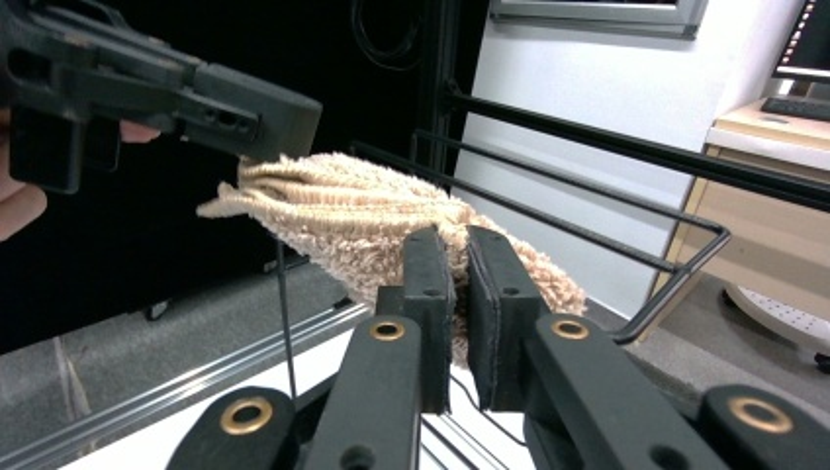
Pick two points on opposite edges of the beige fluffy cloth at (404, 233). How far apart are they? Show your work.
Real size: about 4.6 cm
Edges: (366, 303), (431, 185)
Size in pixels = sqrt((431 - 366)^2 + (303 - 185)^2) = 135 px
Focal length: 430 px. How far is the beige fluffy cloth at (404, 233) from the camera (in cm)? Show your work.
Distance = focal length * real size / size in pixels = 430 * 4.6 / 135 = 14.7 cm
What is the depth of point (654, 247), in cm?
125.6
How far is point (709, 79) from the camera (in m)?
1.04
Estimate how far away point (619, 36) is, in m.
1.16
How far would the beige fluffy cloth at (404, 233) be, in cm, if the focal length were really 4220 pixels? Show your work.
Distance = focal length * real size / size in pixels = 4220 * 4.6 / 135 = 143.8 cm
